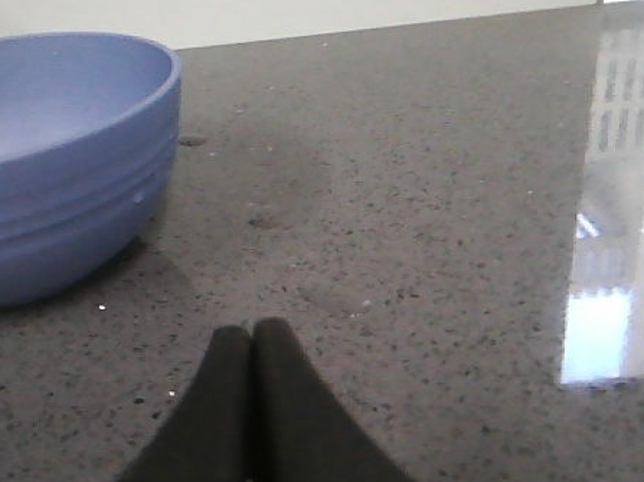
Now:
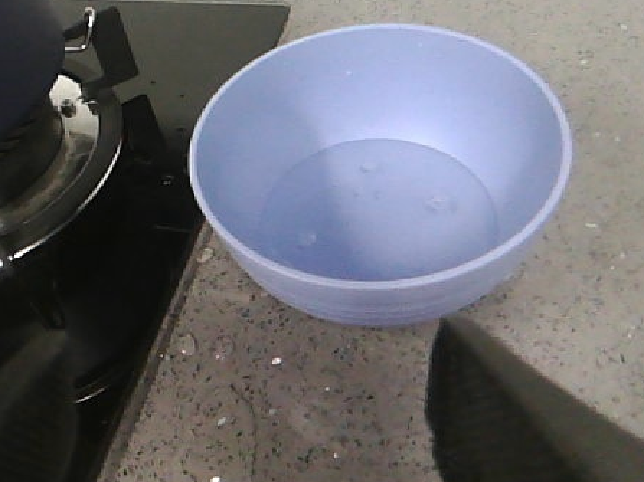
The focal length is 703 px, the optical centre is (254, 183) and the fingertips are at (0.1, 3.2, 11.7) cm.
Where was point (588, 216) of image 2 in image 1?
[247, 199]
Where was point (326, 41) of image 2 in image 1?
out of view
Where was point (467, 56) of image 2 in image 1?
[98, 54]
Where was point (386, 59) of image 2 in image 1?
[24, 74]
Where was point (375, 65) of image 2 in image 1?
[13, 82]
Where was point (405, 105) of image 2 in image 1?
[41, 116]
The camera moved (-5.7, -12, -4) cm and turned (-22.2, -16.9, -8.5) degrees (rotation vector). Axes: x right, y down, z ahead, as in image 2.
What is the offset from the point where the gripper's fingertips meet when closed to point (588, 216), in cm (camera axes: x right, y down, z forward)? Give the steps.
Match in image 1: (247, 199)
Lens distortion: small
Without the rotation = (247, 199) rotated by (22.2, 16.9, 8.5) degrees = (489, -77)
Shift in y = -77 − 216 = -293 px
Pixels from centre = -77 − 183 = -260 px
Depth = (focal length × move down − pixels from centre × move ahead) / shift = (703 × (-12) − (-260) × (-4)) / (-293) = (-8436 − 1040) / (-293) = -9476 / (-293) = 32.3 cm
Right of the camera ≈ 15.2 cm
Down from the camera ≈ 1.5 cm
From the fingertips = (right, down, depth) − fingertips = (15.2, 1.5, 32.3) − (0.1, 3.2, 11.7) = (15.1, -1.7, 20.6) cm
Between the fingers? no
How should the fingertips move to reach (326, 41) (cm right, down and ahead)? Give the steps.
Match in image 1: out of view, so can't triangulate
Depth ≈ 33.0 cm
Right of the camera = (x − centre x) × depth / focal length = (326 − 254) × 33.0 / 703 = 3.4 cm
Down from the camera = (y − centre y) × depth / focal length = (41 − 183) × 33.0 / 703 = -6.7 cm
From the fingertips = (right, down, depth) − fingertips = (3.4, -6.7, 33.0) − (0.1, 3.2, 11.7) = (3.3, -9.9, 21.3) cm
Between the fingers? no
